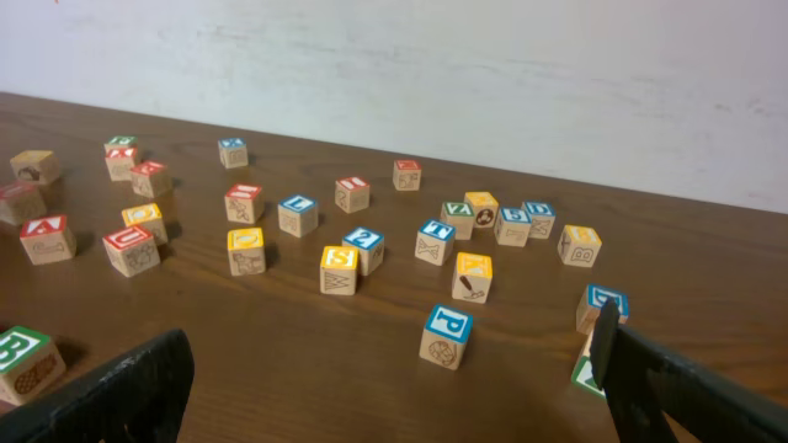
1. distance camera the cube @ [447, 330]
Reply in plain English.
From where the picture was taken, the cube @ [447, 330] is about 28.5 centimeters away.
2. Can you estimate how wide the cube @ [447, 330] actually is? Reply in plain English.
The physical width of the cube @ [447, 330] comes out to 3.1 centimeters.
